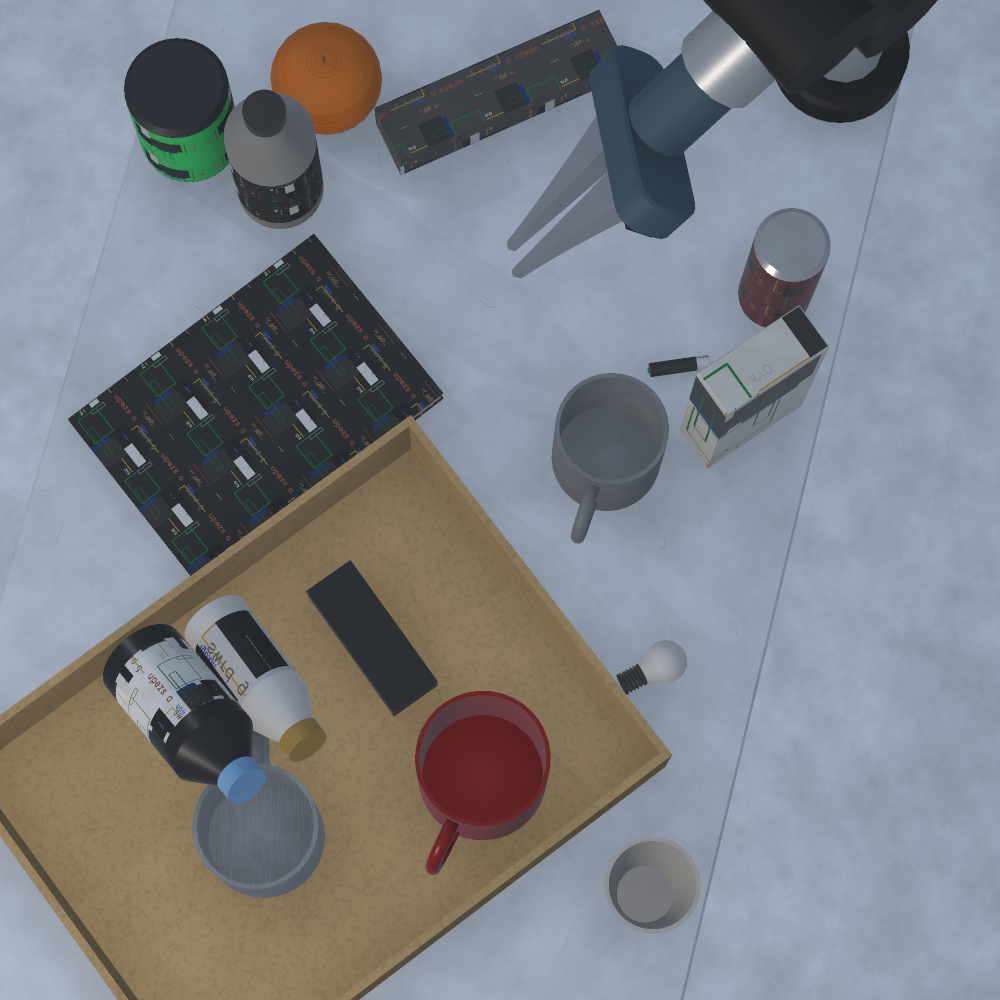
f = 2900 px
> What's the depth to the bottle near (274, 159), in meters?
2.01 meters
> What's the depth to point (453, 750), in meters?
2.06 meters
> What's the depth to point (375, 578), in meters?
2.09 meters
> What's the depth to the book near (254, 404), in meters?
2.10 meters
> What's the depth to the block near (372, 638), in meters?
2.05 meters
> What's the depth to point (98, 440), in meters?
2.09 meters
